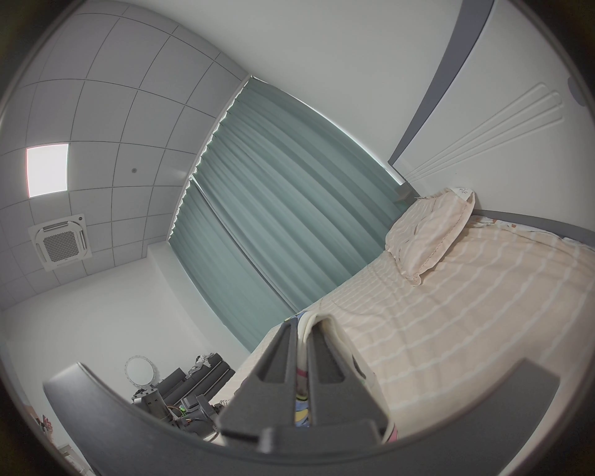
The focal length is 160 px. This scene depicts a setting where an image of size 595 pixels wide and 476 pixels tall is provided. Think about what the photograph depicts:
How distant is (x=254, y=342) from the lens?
2.369m

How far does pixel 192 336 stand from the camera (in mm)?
2300

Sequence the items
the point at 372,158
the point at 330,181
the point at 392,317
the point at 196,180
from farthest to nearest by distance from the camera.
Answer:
the point at 196,180, the point at 330,181, the point at 372,158, the point at 392,317

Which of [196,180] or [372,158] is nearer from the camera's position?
[372,158]

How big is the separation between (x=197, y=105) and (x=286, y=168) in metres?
1.429

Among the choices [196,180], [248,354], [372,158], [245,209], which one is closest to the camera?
[372,158]

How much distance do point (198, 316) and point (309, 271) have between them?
2.197m

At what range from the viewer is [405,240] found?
2.286 feet

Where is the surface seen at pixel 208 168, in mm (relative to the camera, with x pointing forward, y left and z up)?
(2019, 1266, 996)

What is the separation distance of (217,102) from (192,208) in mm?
1611

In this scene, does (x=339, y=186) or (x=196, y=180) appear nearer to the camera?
(x=339, y=186)

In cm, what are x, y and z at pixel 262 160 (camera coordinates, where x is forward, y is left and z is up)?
(168.0, 39.2, 87.9)

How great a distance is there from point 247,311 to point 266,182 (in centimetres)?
185.5

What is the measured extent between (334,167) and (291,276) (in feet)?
4.103

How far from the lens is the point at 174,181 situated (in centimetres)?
201.9

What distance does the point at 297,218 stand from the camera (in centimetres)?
166.2

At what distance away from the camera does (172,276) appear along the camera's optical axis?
2.477 meters

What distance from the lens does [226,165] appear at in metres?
1.881

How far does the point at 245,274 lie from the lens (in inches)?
82.29

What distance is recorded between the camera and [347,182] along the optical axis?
4.644ft

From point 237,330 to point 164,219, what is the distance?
2.386m

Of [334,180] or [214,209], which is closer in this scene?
[334,180]

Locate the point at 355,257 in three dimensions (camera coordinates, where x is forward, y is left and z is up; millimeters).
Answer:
(1512, -575, -185)
